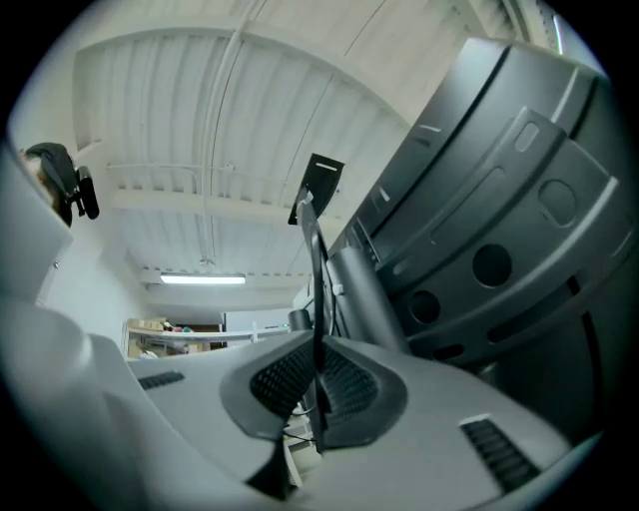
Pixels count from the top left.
How far is the point at x=284, y=270 from me, looking through this camera? Roughly is fine. Write numbers in words.
Answer:
Two hundred eighty-three centimetres
How far from the camera would you say the point at x=256, y=276 is? Roughly is fine. Write numbers in words.
Answer:
Two hundred seventy-three centimetres
What's the z-distance of the point at x=289, y=263 from the camera? Roughly is fine. Write numbers in words.
Answer:
Two hundred sixty-nine centimetres
Which has the larger depth value, the point at x=387, y=329 or the point at x=228, y=170?
Answer:
The point at x=228, y=170
Give me the depth of the point at x=323, y=350. Roughly is fine. Write numbers in words.
Answer:
Ten centimetres
What depth would a depth sensor at the camera report for the point at x=310, y=118? Roughly is fine. Write numbers in words.
Answer:
One hundred seven centimetres
